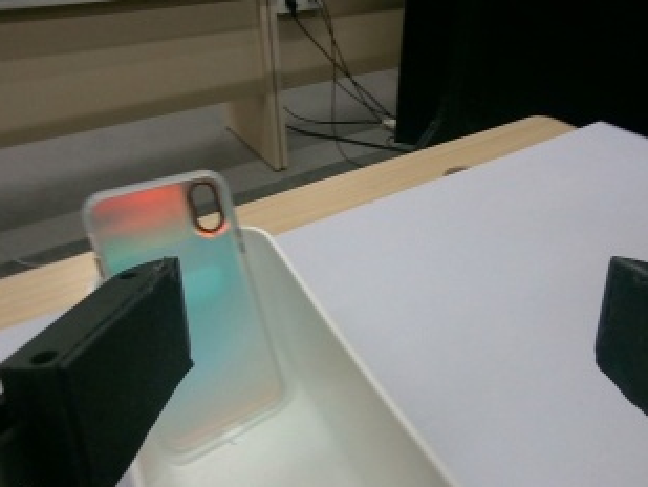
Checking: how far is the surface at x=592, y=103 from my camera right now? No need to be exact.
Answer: around 1.10 meters
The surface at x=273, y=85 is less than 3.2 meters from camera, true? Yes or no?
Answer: yes
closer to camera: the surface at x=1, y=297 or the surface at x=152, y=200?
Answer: the surface at x=152, y=200
